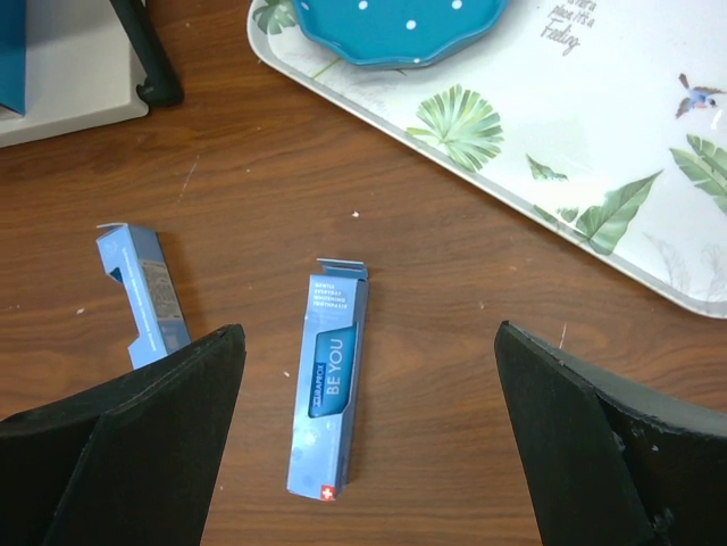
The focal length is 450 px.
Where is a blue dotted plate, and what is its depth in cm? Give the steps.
Pixel: (372, 33)
Endpoints: (304, 33), (484, 33)
Size in pixels = 484 - 304 = 180 px
Physical size ≈ 13.6 cm
Depth = focal length × physical size / size in pixels = 450 × 13.6 / 180 = 34.0 cm
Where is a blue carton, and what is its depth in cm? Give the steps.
Pixel: (339, 290)
Endpoints: (315, 498), (341, 261)
Size in pixels = √((341 - 315)² + (498 - 261)²) = 238 px
Physical size ≈ 17.2 cm
Depth = focal length × physical size / size in pixels = 450 × 17.2 / 238 = 32.5 cm
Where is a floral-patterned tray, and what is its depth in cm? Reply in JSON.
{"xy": [582, 113], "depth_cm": 31.9}
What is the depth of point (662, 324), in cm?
30.4
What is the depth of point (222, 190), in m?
0.387
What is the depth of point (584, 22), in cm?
32.2
